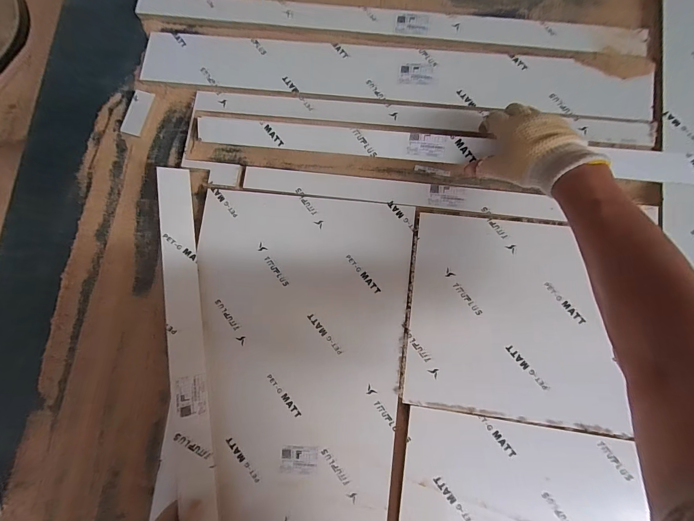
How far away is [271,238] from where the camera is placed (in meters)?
0.544

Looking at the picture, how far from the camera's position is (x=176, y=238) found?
52.3 cm

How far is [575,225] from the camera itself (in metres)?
0.374

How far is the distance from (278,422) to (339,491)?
0.430 feet

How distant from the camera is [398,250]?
1.708 feet

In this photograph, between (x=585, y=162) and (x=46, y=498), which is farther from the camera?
(x=46, y=498)

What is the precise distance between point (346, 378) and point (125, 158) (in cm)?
55.3

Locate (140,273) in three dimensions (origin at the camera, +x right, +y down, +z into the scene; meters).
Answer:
(-0.360, 0.022, 0.574)

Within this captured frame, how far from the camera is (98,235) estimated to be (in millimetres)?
583

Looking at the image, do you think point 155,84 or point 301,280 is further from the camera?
point 155,84

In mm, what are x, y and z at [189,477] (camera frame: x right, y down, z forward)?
(-218, 301, 458)

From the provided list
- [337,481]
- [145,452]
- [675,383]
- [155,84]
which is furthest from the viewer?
[155,84]

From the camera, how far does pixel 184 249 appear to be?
524mm

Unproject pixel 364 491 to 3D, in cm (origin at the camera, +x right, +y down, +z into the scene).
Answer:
(2.5, 33.5, 47.8)

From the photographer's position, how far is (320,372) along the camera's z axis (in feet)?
1.664

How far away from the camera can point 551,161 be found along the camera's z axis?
38.9cm

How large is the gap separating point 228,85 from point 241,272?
0.338 m

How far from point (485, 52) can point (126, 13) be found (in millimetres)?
668

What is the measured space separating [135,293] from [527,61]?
0.767m

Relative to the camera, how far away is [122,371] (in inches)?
21.56

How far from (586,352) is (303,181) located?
1.637 feet

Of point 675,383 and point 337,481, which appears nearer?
point 675,383

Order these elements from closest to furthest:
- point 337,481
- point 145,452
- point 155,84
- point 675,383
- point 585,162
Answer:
point 675,383, point 585,162, point 337,481, point 145,452, point 155,84
